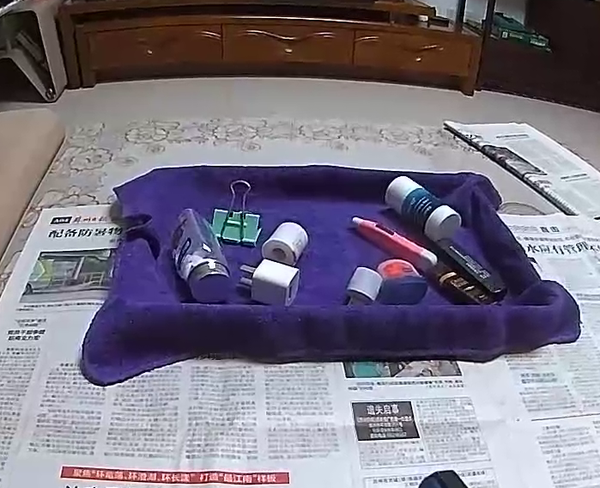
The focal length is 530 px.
Q: For this image, is the camera closer to the surface at x=408, y=22 or not, when compared with the surface at x=22, y=67?
A) Yes
B) No
A: B
Q: Measure the surface at x=209, y=323 to the surface at x=21, y=426, straight line.
A) 7.1 centimeters
B) 3.5 centimeters
C) 14.2 centimeters
D) 1.7 centimeters
A: C
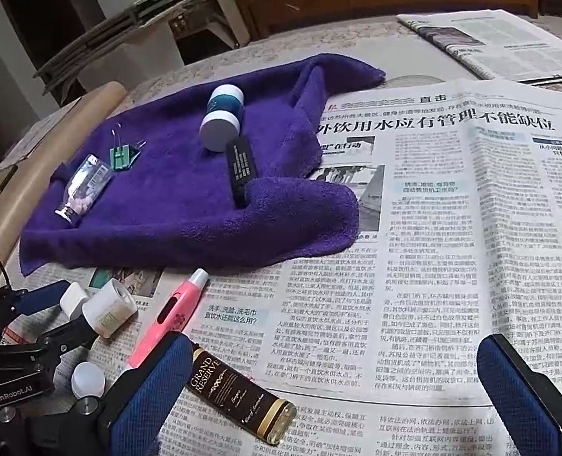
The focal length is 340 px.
Q: For this image, is the camera closer to the surface at x=455, y=78 or not, when compared with the surface at x=267, y=290?
A) Yes
B) No
A: B
Q: Measure the surface at x=319, y=264 to the surface at x=455, y=78, straight line.
A) 3.4 centimeters
B) 23.9 centimeters
C) 6.5 centimeters
D) 12.5 centimeters
A: B
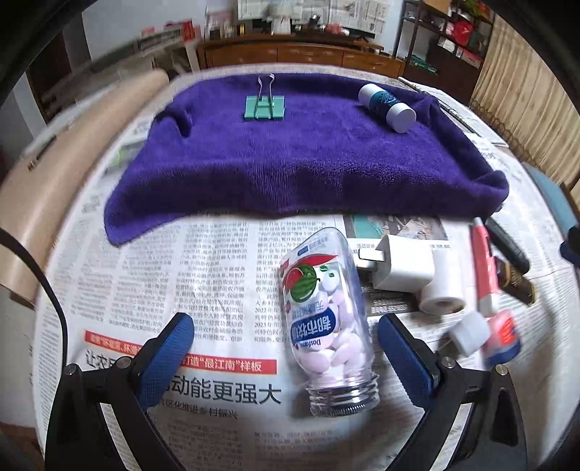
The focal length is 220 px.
Q: For this image, is the camera closer to the surface at x=128, y=410 or not, when compared with the surface at x=94, y=272?
A) Yes
B) No
A: A
Q: Measure the surface at x=94, y=272 to the surface at x=169, y=244, straight line.
A) 11.4 centimeters
B) 7.2 centimeters
C) 18.1 centimeters
A: B
